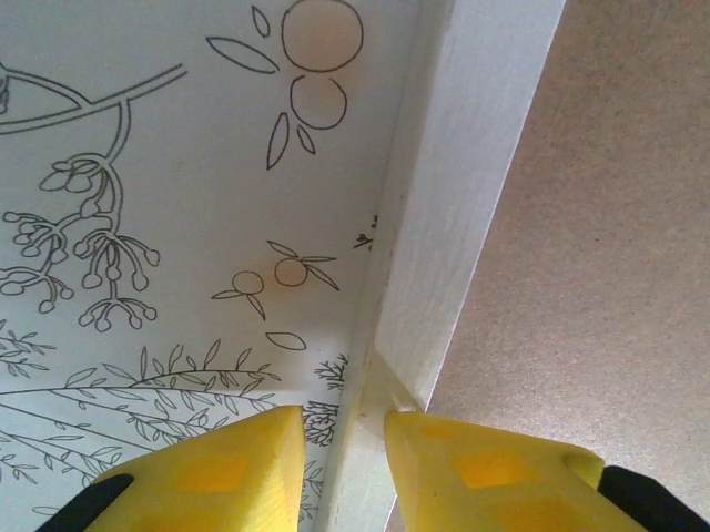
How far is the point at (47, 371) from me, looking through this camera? Estimated at 9.6 cm.
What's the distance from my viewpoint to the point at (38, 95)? I'd estimate 6.8 cm.
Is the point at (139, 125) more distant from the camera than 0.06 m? Yes
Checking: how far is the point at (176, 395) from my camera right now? Depth: 10.2 cm.
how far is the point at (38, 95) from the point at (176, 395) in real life 6.7 cm
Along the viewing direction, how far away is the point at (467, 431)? 7.6 cm from the camera.
